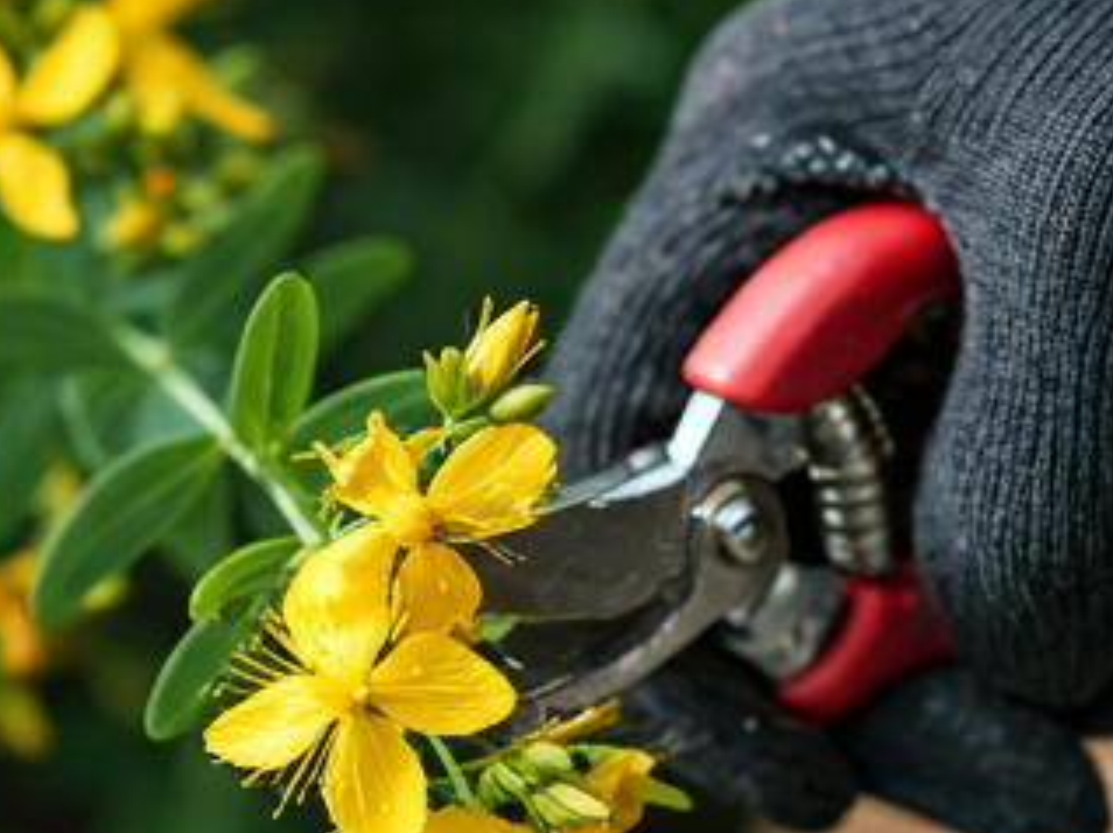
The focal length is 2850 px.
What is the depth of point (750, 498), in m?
0.388
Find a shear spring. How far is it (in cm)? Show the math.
Pixel: (852, 481)
Edge pixels: (841, 393), (862, 575)
Size in the image = √((862 - 841)² + (575 - 393)²) = 183 px
Actual size ≈ 2.6 cm
Depth = focal length × actual size / size in the image = 2850 × 2.6 / 183 = 40.5 cm
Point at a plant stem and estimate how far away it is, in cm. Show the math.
Pixel: (225, 435)
Edge pixels: (127, 330), (323, 540)
Size in the image = √((323 - 127)² + (540 - 330)²) = 287 px
Actual size ≈ 4.4 cm
Depth = focal length × actual size / size in the image = 2850 × 4.4 / 287 = 43.7 cm
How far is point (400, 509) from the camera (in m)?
0.338
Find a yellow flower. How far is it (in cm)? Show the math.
Pixel: (358, 715)
Edge pixels: (243, 670), (484, 729)
Size in the image = √((484 - 243)² + (729 - 670)²) = 248 px
Actual size ≈ 3.0 cm
Depth = focal length × actual size / size in the image = 2850 × 3.0 / 248 = 34.5 cm
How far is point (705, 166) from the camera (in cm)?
40.7
